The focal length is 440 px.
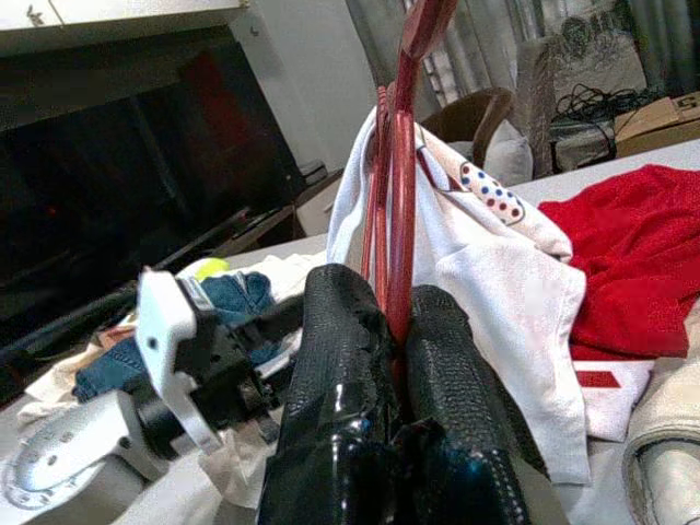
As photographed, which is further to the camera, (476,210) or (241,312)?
(241,312)

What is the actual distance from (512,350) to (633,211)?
30.2cm

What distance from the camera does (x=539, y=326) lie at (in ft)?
0.868

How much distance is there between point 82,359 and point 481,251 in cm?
72.3

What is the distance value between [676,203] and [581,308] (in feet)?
0.789

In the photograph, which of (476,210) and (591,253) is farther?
(591,253)

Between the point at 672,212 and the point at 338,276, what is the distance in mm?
371

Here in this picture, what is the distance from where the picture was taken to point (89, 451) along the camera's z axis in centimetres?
23.8

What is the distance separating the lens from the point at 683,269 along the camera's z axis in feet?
1.081

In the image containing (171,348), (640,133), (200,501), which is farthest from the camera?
(640,133)

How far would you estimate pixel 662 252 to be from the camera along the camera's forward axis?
1.112 ft

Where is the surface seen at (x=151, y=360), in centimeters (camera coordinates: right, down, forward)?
(-10.6, 5.5, 23.5)

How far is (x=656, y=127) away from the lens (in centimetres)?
116.6

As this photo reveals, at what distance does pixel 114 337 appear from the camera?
28.30 inches

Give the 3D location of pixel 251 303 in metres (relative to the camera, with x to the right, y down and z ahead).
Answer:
(-0.156, 0.072, 0.695)

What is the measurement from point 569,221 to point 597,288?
265mm

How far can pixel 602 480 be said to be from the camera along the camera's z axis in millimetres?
254

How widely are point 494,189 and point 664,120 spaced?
1.192 meters

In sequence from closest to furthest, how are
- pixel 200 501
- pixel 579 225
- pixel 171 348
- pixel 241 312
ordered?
pixel 171 348 < pixel 200 501 < pixel 579 225 < pixel 241 312

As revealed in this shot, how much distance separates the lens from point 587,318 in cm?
28.6

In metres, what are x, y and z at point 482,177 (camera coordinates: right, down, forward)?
(0.089, -0.054, 0.299)

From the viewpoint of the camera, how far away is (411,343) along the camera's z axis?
2.85 inches

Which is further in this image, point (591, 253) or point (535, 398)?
point (591, 253)
